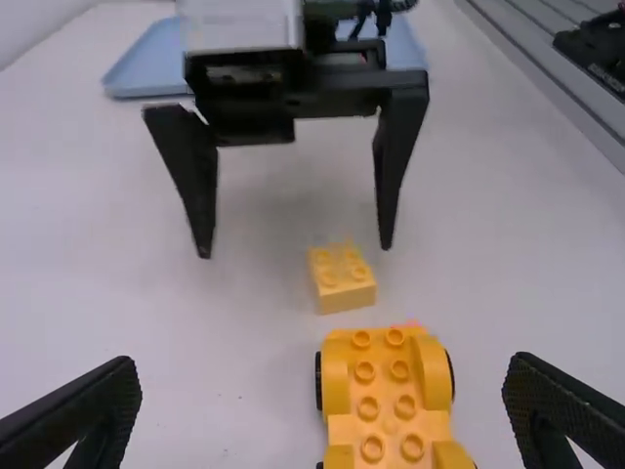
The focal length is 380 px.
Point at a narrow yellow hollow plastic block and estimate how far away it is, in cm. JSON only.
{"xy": [344, 278], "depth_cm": 21.7}
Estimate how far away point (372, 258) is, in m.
0.250
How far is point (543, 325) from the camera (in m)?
0.211
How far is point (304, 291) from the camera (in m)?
0.233
